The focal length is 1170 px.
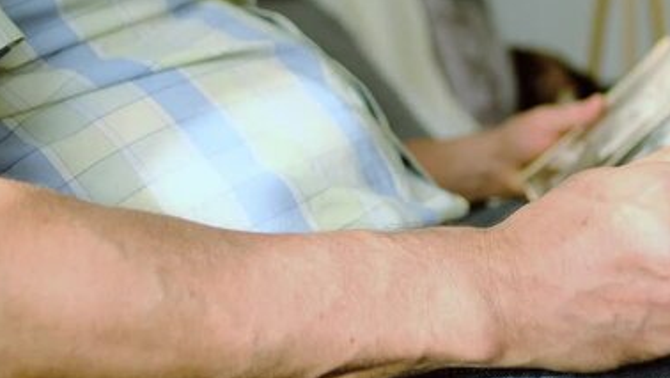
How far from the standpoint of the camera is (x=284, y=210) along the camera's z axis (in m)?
0.79

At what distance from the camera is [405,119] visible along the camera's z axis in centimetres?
150

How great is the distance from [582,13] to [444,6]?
6.11ft

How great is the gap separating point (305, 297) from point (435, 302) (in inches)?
2.7

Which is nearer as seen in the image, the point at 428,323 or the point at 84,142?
the point at 428,323

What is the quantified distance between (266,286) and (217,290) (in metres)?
0.02

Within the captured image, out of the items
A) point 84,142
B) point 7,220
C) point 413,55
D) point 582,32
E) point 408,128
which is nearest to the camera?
point 7,220

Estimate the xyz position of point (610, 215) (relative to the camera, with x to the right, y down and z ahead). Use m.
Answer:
(0.15, 0.01, 0.62)

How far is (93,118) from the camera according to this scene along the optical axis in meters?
0.78

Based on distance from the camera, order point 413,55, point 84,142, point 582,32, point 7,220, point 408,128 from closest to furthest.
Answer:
point 7,220
point 84,142
point 408,128
point 413,55
point 582,32

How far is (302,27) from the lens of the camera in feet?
5.02

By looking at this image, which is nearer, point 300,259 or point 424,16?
point 300,259

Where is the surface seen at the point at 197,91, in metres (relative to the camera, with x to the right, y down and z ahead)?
(-0.10, -0.07, 0.83)

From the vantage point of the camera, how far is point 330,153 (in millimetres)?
840

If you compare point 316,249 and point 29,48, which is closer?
point 316,249

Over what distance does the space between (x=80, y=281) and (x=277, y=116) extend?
31cm

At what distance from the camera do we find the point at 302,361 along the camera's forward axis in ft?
1.93

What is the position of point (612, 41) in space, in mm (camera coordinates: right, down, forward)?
(896, -476, 3739)

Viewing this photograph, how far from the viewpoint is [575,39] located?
12.6 feet

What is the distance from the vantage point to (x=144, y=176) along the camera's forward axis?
29.9 inches

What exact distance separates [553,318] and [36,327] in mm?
260

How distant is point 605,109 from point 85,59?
0.61m

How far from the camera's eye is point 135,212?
59cm
